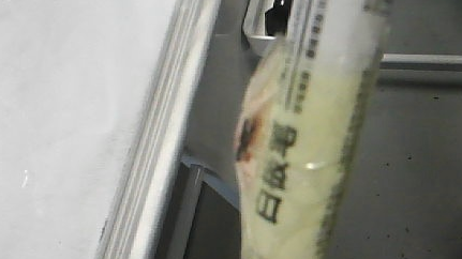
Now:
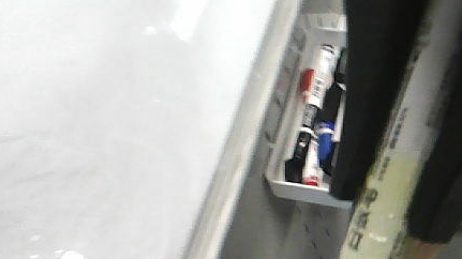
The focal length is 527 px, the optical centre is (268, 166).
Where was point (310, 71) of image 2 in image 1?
out of view
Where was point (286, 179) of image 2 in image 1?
[268, 32]
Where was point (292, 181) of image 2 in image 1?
[274, 34]
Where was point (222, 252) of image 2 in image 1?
[190, 117]
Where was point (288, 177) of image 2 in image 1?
[270, 29]
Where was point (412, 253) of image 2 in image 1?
moved
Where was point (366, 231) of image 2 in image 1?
moved
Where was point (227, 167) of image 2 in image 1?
[187, 6]
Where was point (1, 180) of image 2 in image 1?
out of view
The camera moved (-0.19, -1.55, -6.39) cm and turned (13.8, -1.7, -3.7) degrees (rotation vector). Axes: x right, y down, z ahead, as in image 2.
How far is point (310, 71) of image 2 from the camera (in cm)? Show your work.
In image 1: out of view, so can't triangulate
Depth by eye ≈ 54.8 cm
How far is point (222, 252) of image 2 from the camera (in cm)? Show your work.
In image 1: (190, 117)
Lens distortion: small
Corrected for the turn = (190, 117) rotated by (-13.8, 1.7, 3.7) degrees = (205, 240)
Parallax in x = 205 − 222 = -17 px
Pixels from centre = 205 − 268 = -63 px
Depth = (focal length × move right − pixels from centre × move ahead) ÷ parallax = (527 × (-0.19) − (-63) × (-6.39)) ÷ (-17) = (-100.13 − 402.57) ÷ (-17) = -502.7 ÷ (-17) = 29.6 cm
